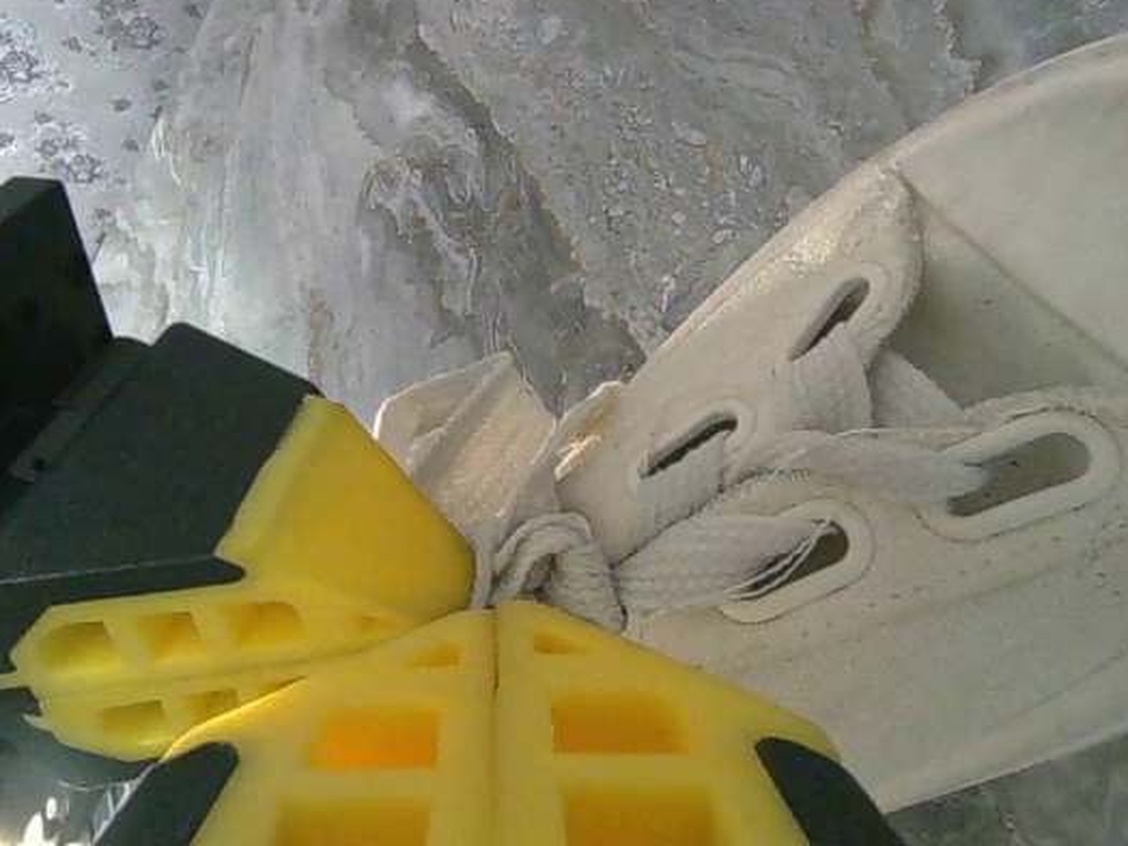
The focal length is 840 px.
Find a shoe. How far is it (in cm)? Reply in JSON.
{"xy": [877, 491], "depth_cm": 11.4}
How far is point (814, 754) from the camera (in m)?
0.06
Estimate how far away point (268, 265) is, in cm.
41.2
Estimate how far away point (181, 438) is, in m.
0.12
